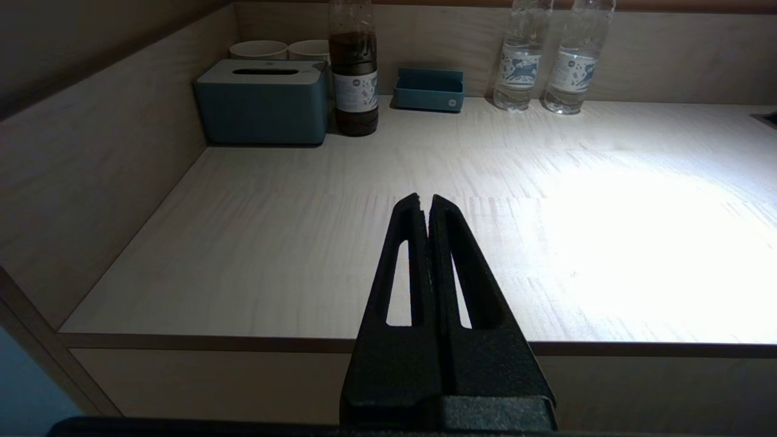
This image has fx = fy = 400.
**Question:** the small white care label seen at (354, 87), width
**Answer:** That'd be about 0.057 meters.

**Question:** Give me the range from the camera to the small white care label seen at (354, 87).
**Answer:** 0.542 meters, roughly.

